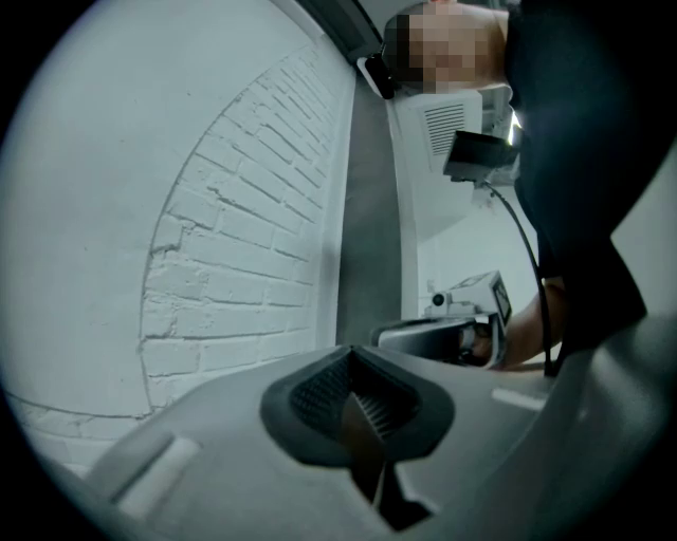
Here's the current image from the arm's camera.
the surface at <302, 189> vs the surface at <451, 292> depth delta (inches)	9.7
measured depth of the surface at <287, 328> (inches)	14.5
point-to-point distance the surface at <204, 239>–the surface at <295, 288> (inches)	9.3
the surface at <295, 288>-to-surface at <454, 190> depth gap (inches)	63.7
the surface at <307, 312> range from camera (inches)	16.9
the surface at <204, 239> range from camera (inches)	8.8
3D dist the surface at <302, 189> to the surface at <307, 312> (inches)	13.8
